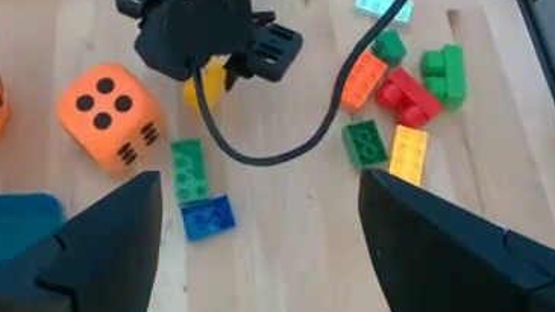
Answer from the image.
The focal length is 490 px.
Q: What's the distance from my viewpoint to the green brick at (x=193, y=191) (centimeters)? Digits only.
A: 48.3
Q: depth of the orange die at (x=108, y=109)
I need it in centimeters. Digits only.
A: 45.6
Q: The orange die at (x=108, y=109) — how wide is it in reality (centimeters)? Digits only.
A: 9.8
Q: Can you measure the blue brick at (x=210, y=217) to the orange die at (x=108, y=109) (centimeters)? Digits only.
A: 14.2
